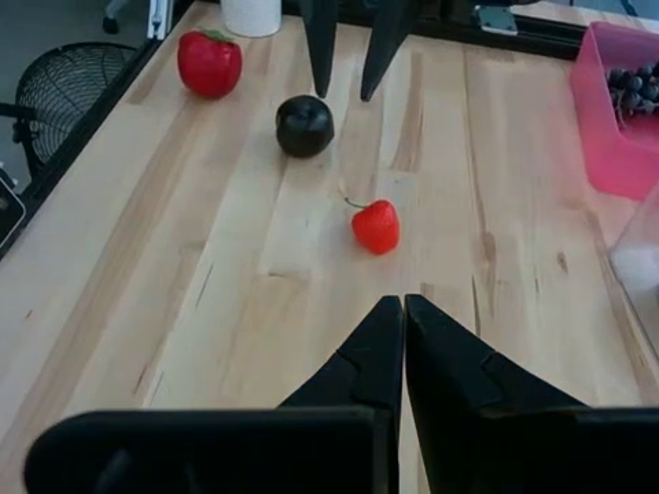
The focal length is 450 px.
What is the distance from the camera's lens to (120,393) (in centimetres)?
29.7

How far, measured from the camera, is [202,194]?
404 millimetres

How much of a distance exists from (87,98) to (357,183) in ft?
3.045

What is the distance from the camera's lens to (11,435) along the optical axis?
0.280m

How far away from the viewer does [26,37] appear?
1.991 meters

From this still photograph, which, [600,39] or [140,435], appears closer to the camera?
[140,435]

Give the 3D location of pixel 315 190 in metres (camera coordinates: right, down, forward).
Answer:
(-0.012, -0.053, 0.415)

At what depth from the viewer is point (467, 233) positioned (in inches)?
15.47

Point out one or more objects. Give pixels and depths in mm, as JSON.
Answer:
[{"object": "small red fruit", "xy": [375, 227], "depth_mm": 358}, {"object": "black fruit", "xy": [304, 126], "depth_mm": 411}]

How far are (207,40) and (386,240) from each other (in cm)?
27.3

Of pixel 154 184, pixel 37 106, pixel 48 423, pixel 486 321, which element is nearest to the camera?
pixel 48 423

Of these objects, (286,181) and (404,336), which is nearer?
(404,336)

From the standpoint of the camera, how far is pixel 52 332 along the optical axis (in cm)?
31.9

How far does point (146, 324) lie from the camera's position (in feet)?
1.071

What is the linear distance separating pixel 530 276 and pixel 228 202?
0.269 meters

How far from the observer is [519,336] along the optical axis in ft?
1.092

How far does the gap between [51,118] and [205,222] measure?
0.967 m

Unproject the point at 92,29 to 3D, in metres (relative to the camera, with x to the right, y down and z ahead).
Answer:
(-1.051, -0.971, 2.064)
